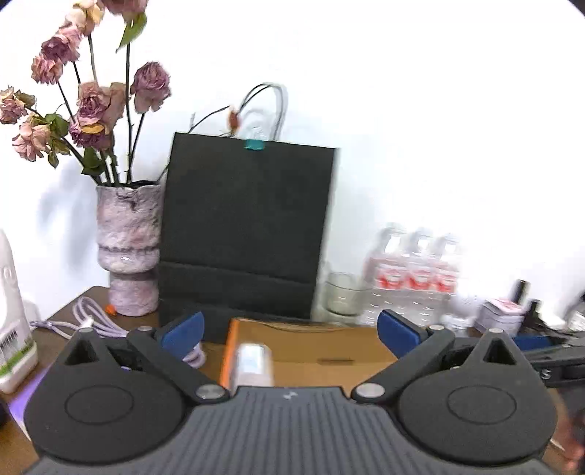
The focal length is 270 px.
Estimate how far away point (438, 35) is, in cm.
38.5
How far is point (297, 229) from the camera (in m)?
0.39
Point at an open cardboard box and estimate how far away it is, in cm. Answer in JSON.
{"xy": [329, 351], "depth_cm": 39.5}
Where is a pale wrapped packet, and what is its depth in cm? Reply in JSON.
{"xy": [254, 365], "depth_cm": 29.3}
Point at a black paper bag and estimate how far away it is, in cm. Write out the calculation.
Position in the image: (245, 227)
Edge pixels: (161, 231), (322, 251)
Span in the image = sqrt((322 - 161)^2 + (251 - 231)^2) = 162 px
Physical span: about 24.2 cm
Depth = focal length * physical span / span in the image = 270 * 24.2 / 162 = 40.3 cm
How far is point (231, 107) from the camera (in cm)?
39.2
